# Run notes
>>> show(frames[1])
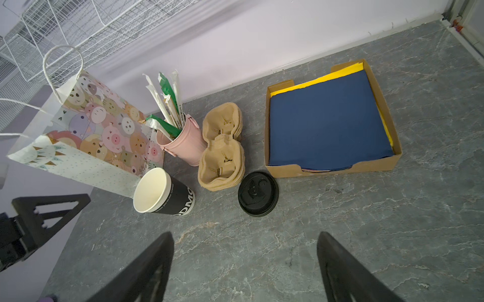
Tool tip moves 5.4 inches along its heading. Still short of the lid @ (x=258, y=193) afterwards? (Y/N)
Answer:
Y
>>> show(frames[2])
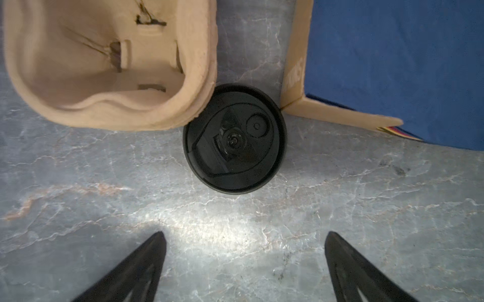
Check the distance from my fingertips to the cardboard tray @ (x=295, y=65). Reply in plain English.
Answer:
The fingertips are 4.0 inches from the cardboard tray @ (x=295, y=65).
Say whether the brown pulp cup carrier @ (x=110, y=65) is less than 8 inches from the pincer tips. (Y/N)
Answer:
Y
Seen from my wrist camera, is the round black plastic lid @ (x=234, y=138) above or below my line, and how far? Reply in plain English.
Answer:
Approximately 1.3 inches up.
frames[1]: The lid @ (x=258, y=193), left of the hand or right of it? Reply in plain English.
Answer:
I'd say right.
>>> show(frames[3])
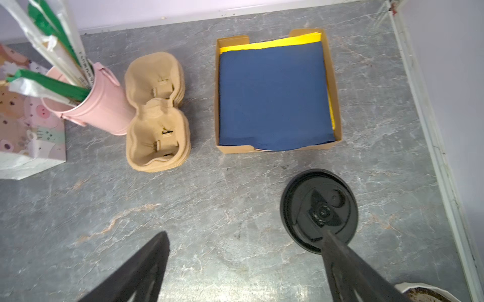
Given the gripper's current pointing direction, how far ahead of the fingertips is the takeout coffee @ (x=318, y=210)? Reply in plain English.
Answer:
That'd be 2.9 inches.
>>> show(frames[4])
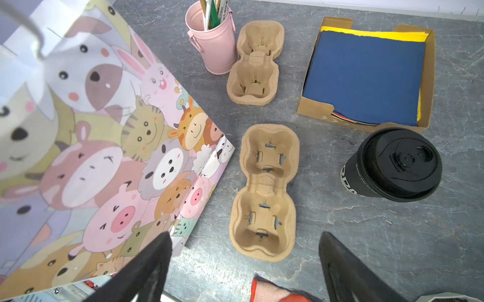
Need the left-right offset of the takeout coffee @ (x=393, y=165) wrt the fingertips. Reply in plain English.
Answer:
I'd say 7.1 inches to the right.
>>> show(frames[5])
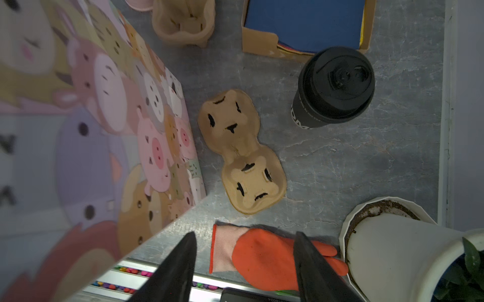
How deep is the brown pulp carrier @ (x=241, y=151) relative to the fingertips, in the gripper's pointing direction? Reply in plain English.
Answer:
Approx. 7.4 inches.
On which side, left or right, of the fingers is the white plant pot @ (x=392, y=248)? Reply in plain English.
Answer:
Confirmed: right.
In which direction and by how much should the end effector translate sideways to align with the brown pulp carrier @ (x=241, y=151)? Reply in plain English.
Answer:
Roughly 0.1 inches to the left for the brown pulp carrier @ (x=241, y=151).
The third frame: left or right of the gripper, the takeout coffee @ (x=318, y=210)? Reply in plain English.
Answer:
Looks like right.
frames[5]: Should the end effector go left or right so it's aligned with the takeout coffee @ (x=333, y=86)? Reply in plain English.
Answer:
Right!
